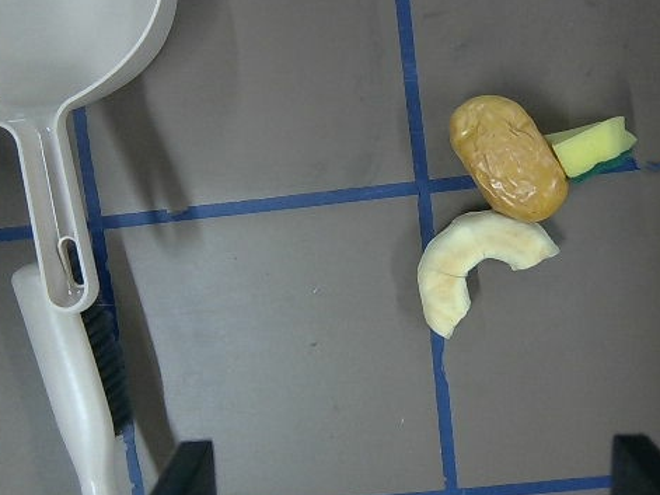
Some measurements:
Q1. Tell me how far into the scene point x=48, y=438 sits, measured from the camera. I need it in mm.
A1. The distance from the camera to point x=48, y=438 comes out to 519 mm.

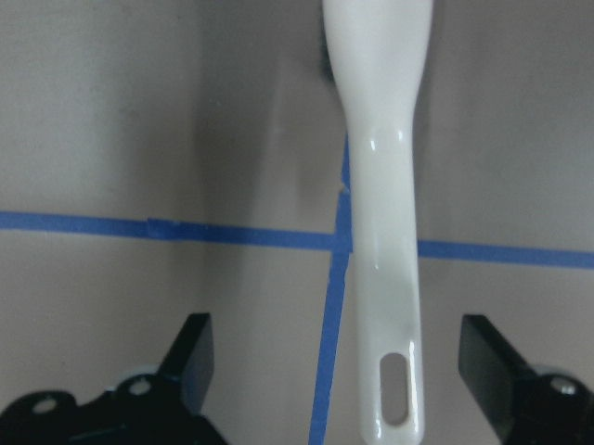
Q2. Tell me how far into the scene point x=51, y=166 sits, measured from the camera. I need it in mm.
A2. The distance from the camera to point x=51, y=166 comes out to 214 mm.

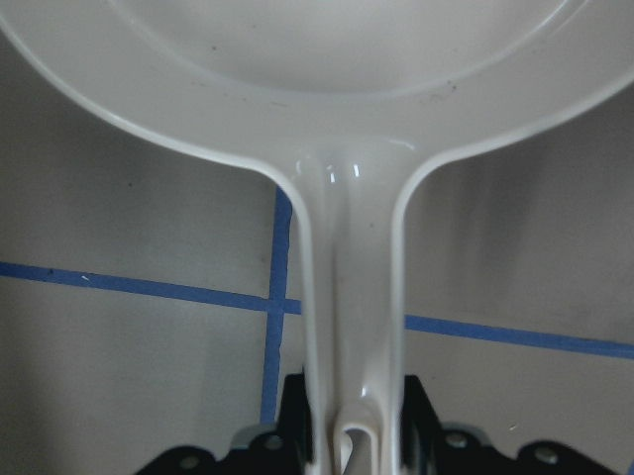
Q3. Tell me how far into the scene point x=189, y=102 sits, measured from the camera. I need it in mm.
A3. The distance from the camera to point x=189, y=102 comes out to 146 mm.

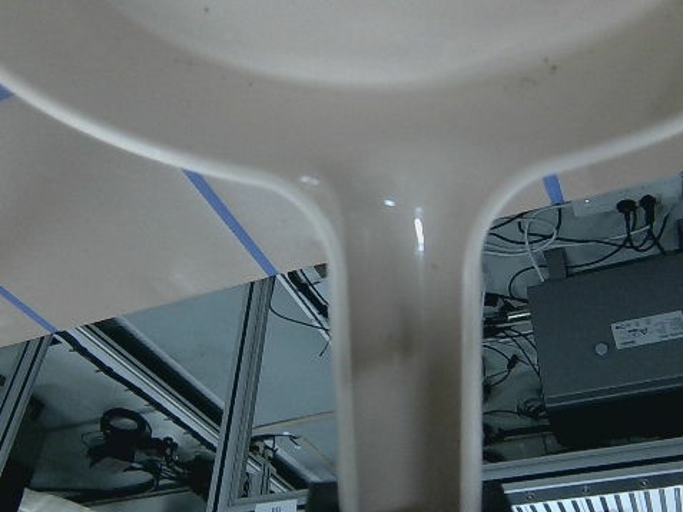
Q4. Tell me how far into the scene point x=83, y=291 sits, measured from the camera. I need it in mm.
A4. The distance from the camera to point x=83, y=291 comes out to 579 mm.

